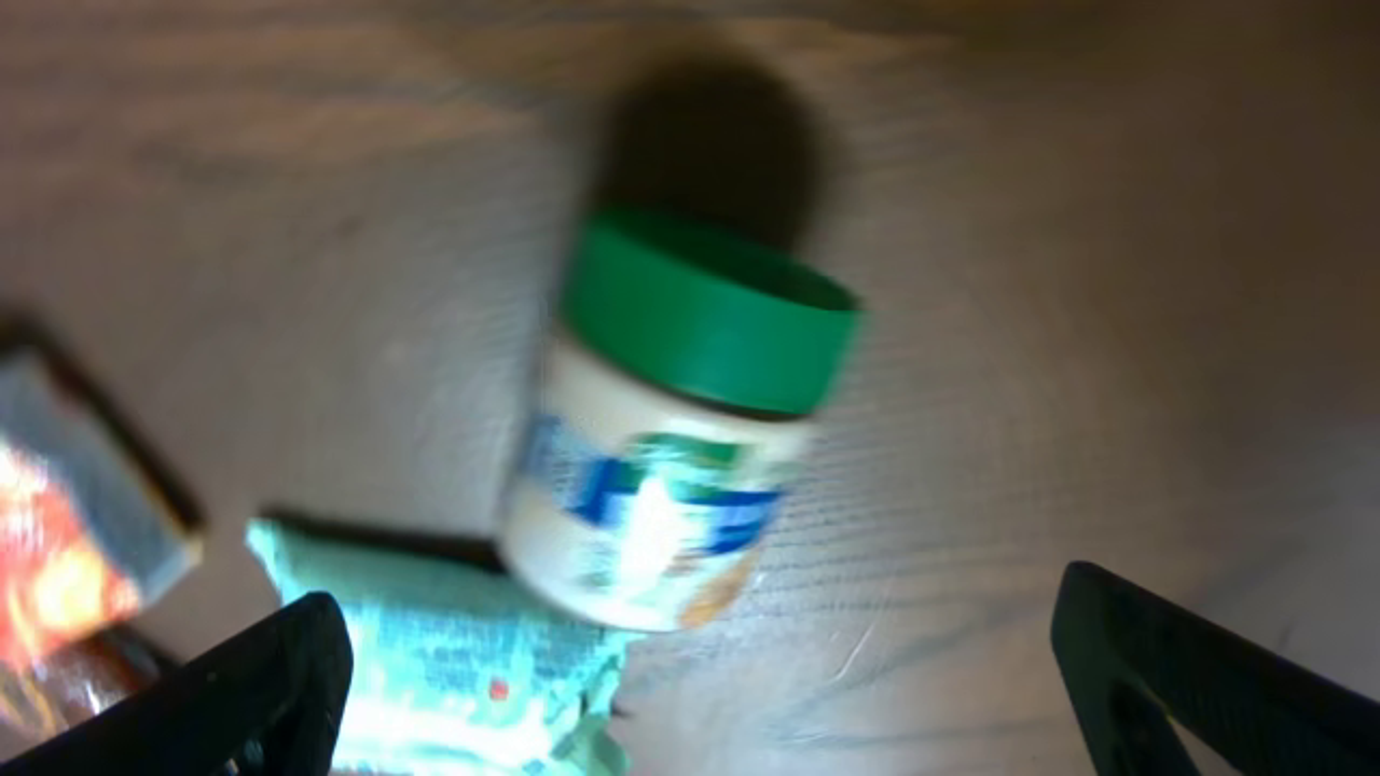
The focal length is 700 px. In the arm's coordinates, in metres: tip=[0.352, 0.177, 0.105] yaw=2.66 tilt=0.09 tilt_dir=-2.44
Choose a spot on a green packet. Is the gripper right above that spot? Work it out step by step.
Green packet: pixel (486, 675)
Where the gripper would land: (676, 496)
Error right in the image ≈ -0.055 m
Error up in the image ≈ -0.083 m
Image right, in the arm's axes = (cos(yaw), sin(yaw)) = (cos(2.66), sin(2.66)) = (-0.886, 0.463)
Image up, in the arm's axes = (-sin(yaw), cos(yaw)) = (-0.463, -0.886)
Move = error right × image right + error up × image up = -0.055 × (-0.886, 0.463) + (-0.083) × (-0.463, -0.886) = (0.087, 0.048) m
Target = tip + move = (0.352, 0.177) + (0.087, 0.048) = (0.439, 0.225) m
Length of the move = √(0.087² + 0.048²) = 0.099 m
Lined up (within 0.02 m)? 0.099 ≥ 0.02, so no
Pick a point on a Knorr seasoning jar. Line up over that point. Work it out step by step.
Knorr seasoning jar: pixel (706, 326)
Where the gripper would land: (676, 496)
Error right in the image ≈ 0.005 m
Error up in the image ≈ 0.032 m
Image right, in the arm's axes = (cos(yaw), sin(yaw)) = (cos(2.66), sin(2.66)) = (-0.886, 0.463)
Image up, in the arm's axes = (-sin(yaw), cos(yaw)) = (-0.463, -0.886)
Move = error right × image right + error up × image up = 0.005 × (-0.886, 0.463) + 0.032 × (-0.463, -0.886) = (-0.019, -0.026) m
Target = tip + move = (0.352, 0.177) + (-0.019, -0.026) = (0.333, 0.151) m
Length of the move = √((-0.019)² + (-0.026)²) = 0.032 m
Lined up to begin with (within 0.02 m)? 0.032 ≥ 0.02, so no
